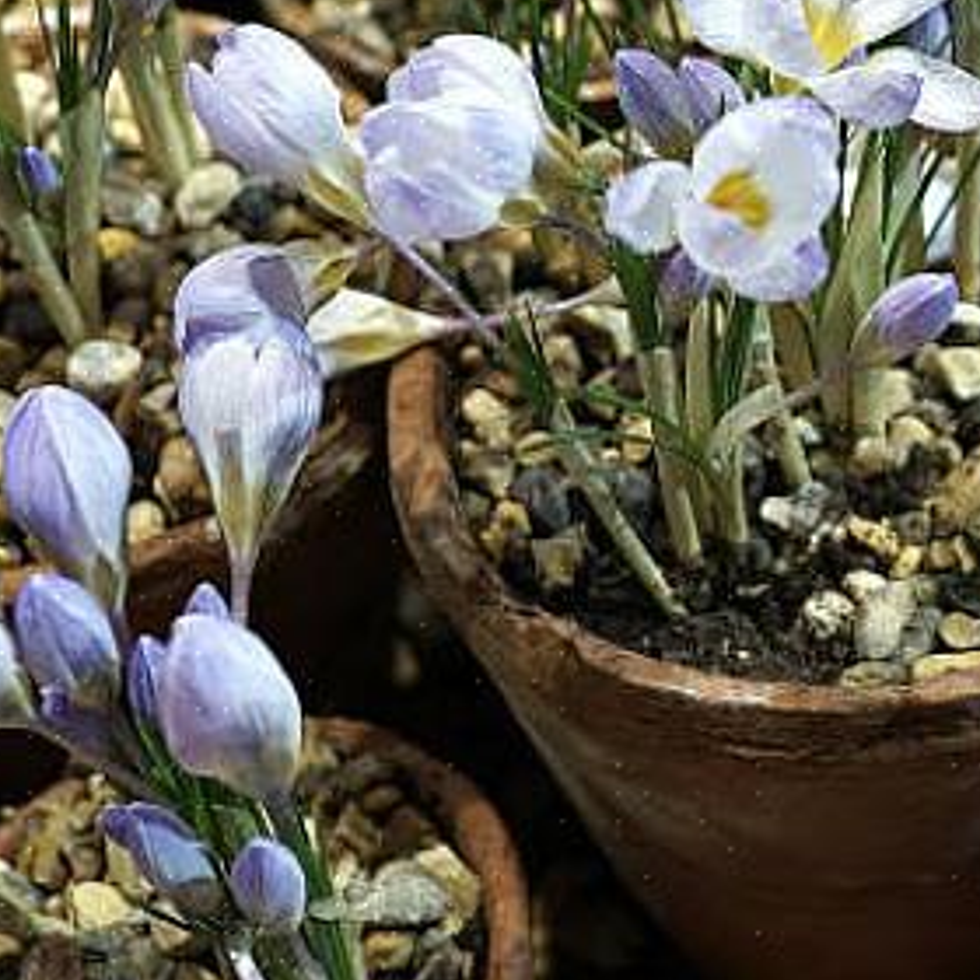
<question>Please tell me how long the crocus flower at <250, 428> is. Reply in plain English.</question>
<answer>Roughly 4.0 centimeters.</answer>
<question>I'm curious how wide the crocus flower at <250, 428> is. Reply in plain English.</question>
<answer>I'd put it at 1.9 centimeters.</answer>
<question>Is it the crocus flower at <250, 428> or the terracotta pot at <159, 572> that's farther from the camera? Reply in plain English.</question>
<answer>I'd go with the terracotta pot.</answer>
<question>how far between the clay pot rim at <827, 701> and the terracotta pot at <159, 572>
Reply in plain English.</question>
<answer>About 12.4 centimeters.</answer>
